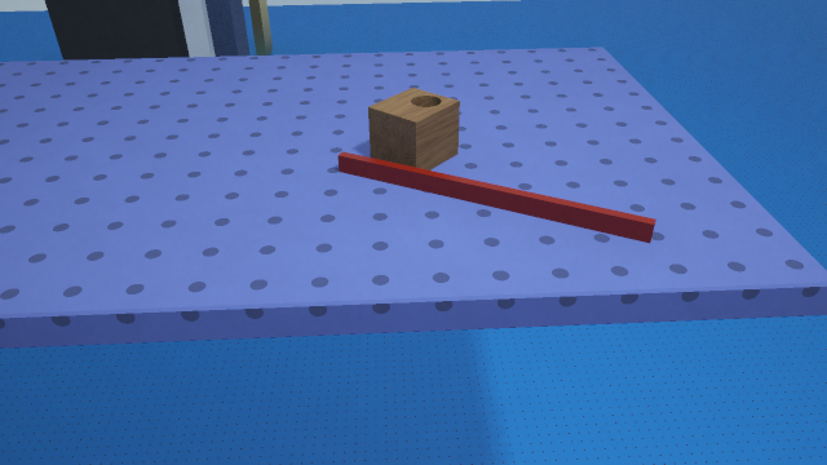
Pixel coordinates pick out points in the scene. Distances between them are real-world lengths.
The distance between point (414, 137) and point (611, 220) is 179 mm.
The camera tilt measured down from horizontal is 33°.
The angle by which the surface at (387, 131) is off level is 90°.
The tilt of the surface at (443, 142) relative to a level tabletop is 90°.
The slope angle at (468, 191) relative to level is 89°.
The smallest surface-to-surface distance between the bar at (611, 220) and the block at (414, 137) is 10 mm.
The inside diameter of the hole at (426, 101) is 28 mm.
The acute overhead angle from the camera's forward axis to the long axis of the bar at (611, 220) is 64°.
